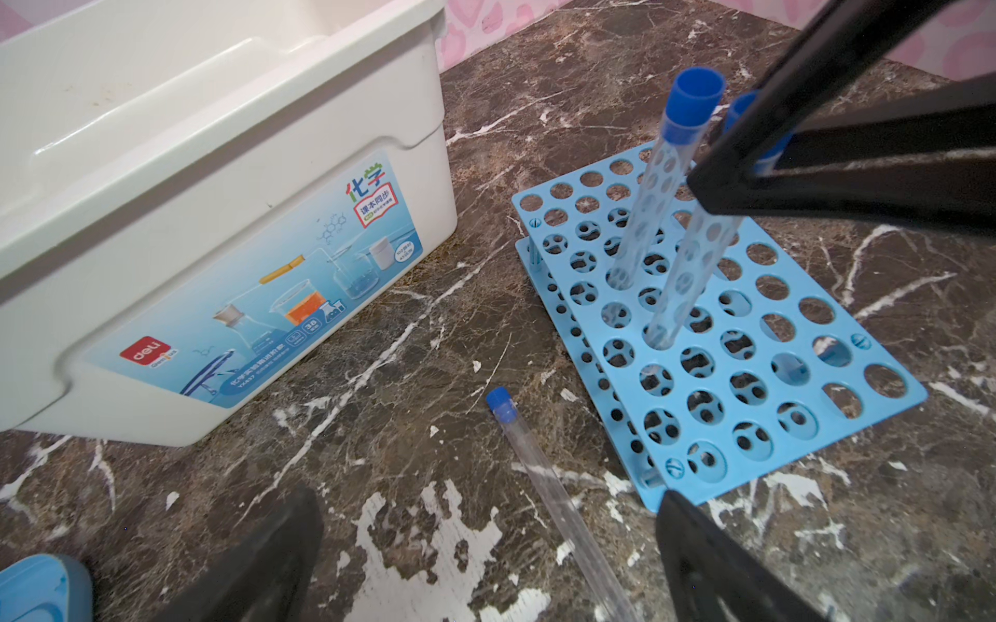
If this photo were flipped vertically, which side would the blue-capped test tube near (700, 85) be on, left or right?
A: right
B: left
A

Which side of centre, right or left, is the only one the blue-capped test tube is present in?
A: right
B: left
A

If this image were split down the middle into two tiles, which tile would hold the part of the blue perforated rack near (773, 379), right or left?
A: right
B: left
A

